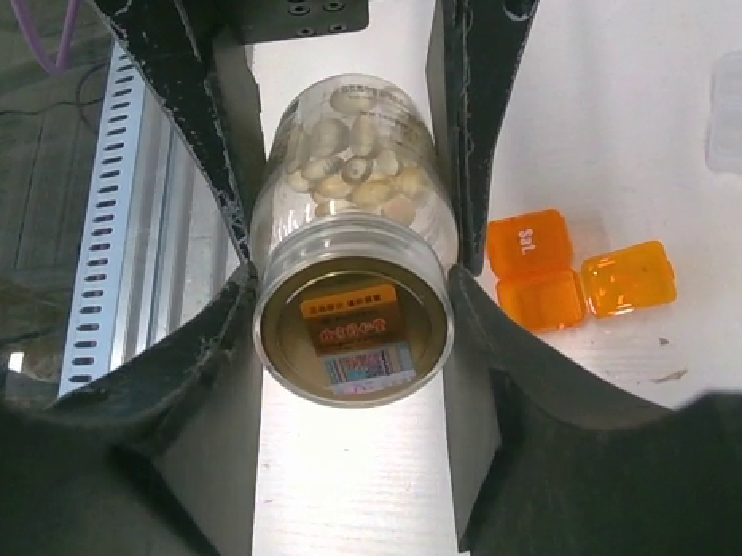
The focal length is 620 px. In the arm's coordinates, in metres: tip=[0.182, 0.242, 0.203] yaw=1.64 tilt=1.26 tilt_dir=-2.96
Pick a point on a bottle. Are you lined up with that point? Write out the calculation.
Bottle: at (352, 219)
Where the gripper would land if lowered vertically: (357, 281)
Offset right in the picture ≈ 0.007 m
Offset up in the picture ≈ 0.008 m
Picture right, in the arm's axes = (cos(yaw), sin(yaw)) = (cos(1.64), sin(1.64)) = (-0.069, 0.998)
Picture up, in the arm's axes = (-sin(yaw), cos(yaw)) = (-0.998, -0.069)
Move = offset right * picture right + offset up * picture up = 0.007 * (-0.069, 0.998) + 0.008 * (-0.998, -0.069) = (-0.008, 0.006) m
New position = tip + move = (0.182, 0.242) + (-0.008, 0.006) = (0.174, 0.248) m
Length of the move = sqrt((-0.008)^2 + 0.006^2) = 0.010 m
Lined up (within 0.02 m)? 0.010 < 0.02, so yes
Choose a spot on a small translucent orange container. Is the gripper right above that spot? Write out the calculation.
Small translucent orange container: at (628, 279)
Where the gripper would land if lowered vertically: (357, 281)
Offset right in the picture ≈ 0.073 m
Offset up in the picture ≈ 0.032 m
Picture right, in the arm's axes = (cos(yaw), sin(yaw)) = (cos(1.64), sin(1.64)) = (-0.069, 0.998)
Picture up, in the arm's axes = (-sin(yaw), cos(yaw)) = (-0.998, -0.069)
Move = offset right * picture right + offset up * picture up = 0.073 * (-0.069, 0.998) + 0.032 * (-0.998, -0.069) = (-0.037, 0.071) m
New position = tip + move = (0.182, 0.242) + (-0.037, 0.071) = (0.145, 0.313) m
Length of the move = sqrt((-0.037)^2 + 0.071^2) = 0.080 m
Lined up (within 0.02 m)? 0.080 >= 0.02, so no
